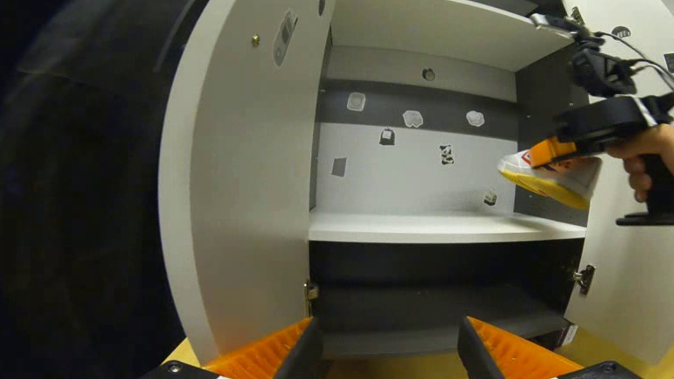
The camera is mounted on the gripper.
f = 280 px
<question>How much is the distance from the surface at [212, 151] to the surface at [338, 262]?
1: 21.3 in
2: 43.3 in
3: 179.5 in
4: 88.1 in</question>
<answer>1: 21.3 in</answer>
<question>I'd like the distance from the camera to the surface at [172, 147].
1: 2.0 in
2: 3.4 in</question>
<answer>2: 3.4 in</answer>
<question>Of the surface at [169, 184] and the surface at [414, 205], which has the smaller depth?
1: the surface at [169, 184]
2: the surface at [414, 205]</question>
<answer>1: the surface at [169, 184]</answer>
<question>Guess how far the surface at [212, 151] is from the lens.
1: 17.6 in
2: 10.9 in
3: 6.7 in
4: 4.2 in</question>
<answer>4: 4.2 in</answer>
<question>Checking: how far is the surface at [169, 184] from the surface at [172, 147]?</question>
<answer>0.6 in</answer>
